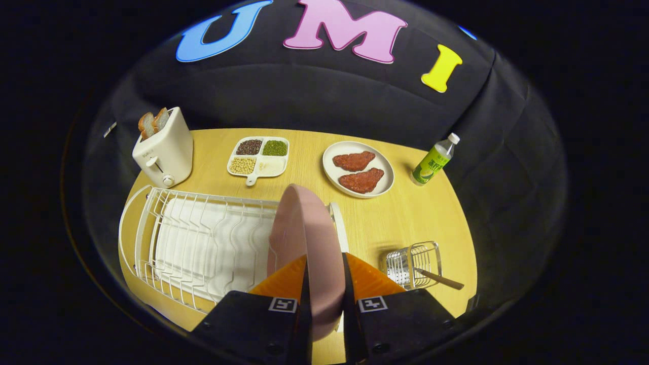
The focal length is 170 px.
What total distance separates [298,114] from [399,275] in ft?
1.94

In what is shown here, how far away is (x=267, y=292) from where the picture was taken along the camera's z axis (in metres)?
0.07

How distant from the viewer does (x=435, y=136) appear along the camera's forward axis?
2.340ft

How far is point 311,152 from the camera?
17.88 inches

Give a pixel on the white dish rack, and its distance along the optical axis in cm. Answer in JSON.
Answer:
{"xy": [192, 239], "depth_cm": 23.6}

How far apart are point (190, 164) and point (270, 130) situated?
0.913 feet

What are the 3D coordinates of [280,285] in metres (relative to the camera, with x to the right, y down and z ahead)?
(-0.030, 0.068, 0.084)

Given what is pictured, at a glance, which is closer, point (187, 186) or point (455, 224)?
point (187, 186)

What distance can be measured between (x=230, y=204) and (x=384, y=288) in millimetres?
325

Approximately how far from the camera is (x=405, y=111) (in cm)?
54.9

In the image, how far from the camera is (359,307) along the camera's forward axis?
2.35 inches

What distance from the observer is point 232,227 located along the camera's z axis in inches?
10.83

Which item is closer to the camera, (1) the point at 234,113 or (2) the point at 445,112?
(1) the point at 234,113

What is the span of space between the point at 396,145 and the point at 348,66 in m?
0.38

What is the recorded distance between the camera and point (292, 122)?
0.54 metres

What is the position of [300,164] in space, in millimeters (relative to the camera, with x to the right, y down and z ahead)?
(-73, -72, 420)

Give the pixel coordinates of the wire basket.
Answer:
(411, 264)

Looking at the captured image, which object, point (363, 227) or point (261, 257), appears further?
point (363, 227)

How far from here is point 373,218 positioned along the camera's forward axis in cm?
36.7
